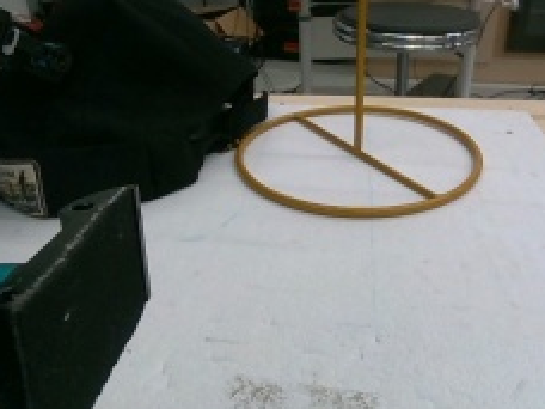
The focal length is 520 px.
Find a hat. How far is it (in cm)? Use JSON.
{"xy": [154, 104], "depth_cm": 30.8}
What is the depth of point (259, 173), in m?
0.32
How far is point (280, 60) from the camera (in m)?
2.88
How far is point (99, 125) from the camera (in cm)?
28.2
